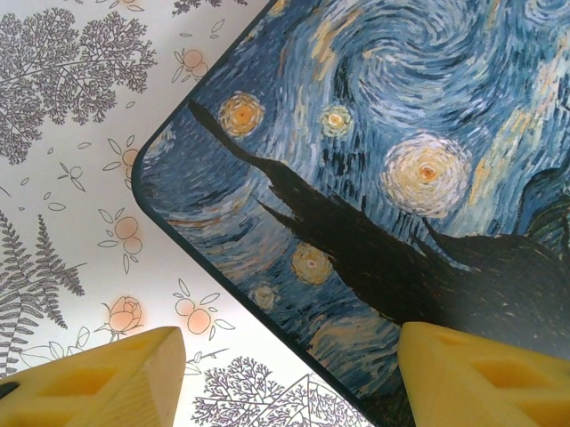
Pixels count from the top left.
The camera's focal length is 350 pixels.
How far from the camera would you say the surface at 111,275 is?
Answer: 179 mm
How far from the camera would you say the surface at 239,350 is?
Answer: 171 mm
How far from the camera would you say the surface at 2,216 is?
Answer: 186 mm
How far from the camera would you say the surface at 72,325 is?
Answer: 179 mm
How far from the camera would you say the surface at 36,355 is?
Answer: 179 mm
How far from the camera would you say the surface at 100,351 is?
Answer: 76 mm
